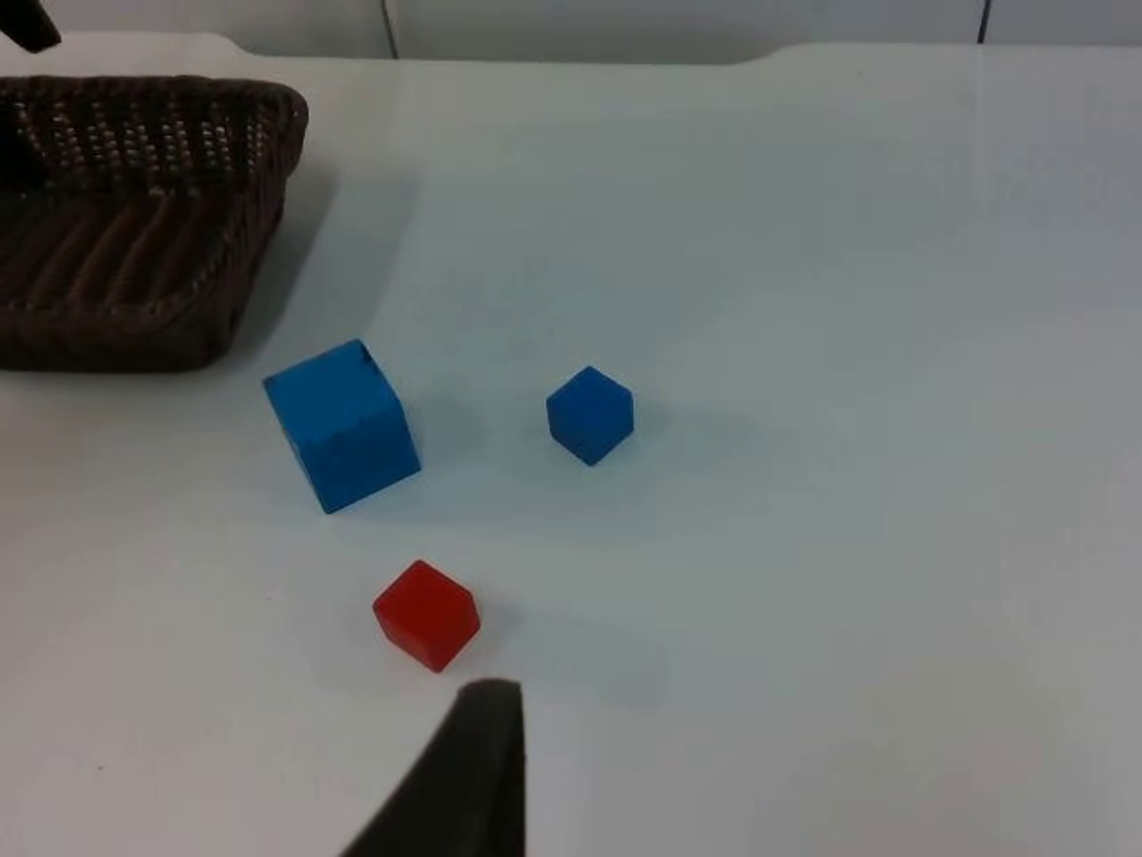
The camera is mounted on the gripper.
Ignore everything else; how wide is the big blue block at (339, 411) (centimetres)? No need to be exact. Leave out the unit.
5
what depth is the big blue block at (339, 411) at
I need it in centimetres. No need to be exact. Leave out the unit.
48
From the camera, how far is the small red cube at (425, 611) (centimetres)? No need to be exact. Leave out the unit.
43
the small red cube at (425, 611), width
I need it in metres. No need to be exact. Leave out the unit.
0.04
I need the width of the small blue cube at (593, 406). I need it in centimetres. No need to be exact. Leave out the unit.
4
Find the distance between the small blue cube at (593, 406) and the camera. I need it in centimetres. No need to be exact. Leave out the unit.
50
